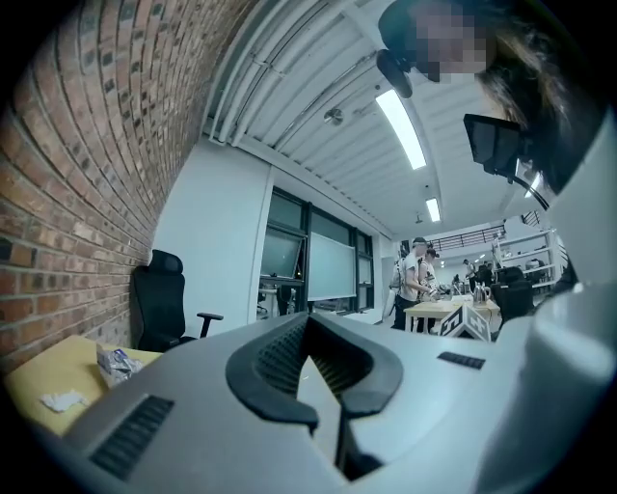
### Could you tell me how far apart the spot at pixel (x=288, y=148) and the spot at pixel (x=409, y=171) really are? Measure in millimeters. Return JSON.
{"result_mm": 2041}

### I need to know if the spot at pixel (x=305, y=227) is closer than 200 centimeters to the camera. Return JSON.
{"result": false}

